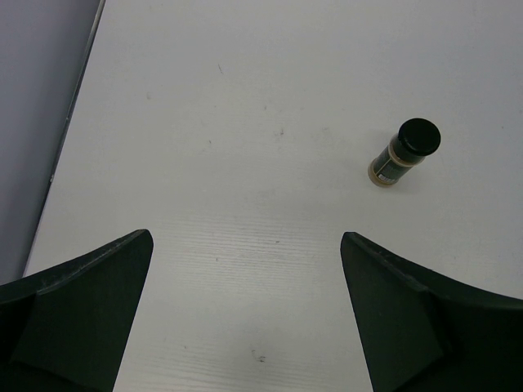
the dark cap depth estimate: 306 mm
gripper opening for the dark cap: 39 mm
